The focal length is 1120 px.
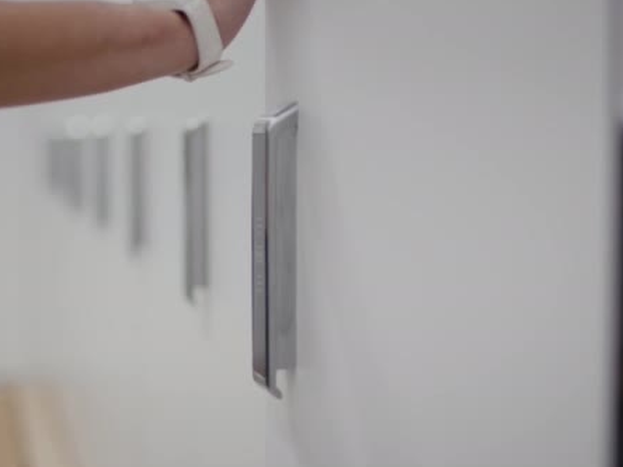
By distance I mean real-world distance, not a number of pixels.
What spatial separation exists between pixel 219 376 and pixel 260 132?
52cm

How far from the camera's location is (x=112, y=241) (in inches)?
93.3

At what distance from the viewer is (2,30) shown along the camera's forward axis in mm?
786

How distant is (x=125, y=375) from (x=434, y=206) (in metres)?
1.45

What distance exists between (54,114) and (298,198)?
9.42 ft

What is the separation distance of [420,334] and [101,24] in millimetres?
337

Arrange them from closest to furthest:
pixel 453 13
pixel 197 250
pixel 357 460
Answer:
pixel 453 13, pixel 357 460, pixel 197 250

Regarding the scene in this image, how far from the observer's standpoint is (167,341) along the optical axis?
1.65 m

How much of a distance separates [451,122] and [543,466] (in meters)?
0.22

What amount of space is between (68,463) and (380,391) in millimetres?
2286

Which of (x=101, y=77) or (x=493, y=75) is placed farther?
(x=101, y=77)

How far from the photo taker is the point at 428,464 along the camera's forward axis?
2.56ft

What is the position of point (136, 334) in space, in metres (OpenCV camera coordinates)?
(-0.31, 0.18, 1.98)

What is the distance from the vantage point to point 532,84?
0.65 m

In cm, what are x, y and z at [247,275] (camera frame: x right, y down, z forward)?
(-7, 4, 116)

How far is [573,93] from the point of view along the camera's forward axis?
618 millimetres

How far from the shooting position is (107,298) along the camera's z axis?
2.43 m

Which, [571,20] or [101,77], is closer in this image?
[571,20]

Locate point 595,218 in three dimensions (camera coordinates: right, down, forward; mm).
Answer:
(152, -8, 601)

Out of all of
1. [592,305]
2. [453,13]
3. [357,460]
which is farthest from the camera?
[357,460]

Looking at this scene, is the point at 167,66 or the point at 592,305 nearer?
the point at 592,305

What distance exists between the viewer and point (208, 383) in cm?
136

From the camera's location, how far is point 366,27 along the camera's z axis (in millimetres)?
823
